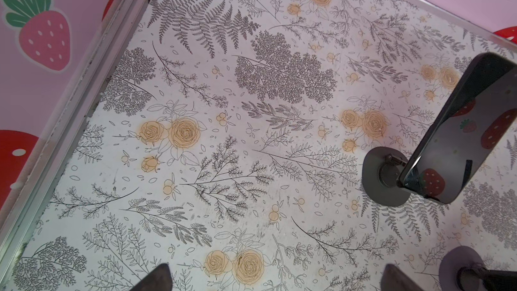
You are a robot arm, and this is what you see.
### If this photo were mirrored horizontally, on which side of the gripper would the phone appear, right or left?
left

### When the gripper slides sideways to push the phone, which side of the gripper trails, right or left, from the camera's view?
left

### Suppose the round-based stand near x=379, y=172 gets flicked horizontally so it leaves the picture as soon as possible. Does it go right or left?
right

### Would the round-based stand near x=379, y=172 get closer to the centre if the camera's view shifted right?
yes

